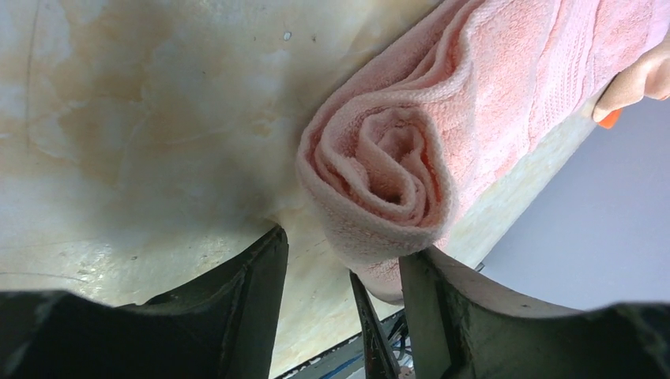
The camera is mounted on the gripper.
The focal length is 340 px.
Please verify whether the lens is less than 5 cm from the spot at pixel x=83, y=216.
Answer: no
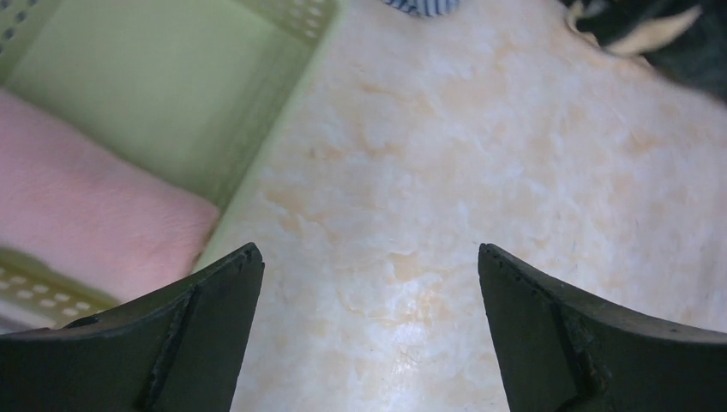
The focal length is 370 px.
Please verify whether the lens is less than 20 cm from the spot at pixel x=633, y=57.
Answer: no
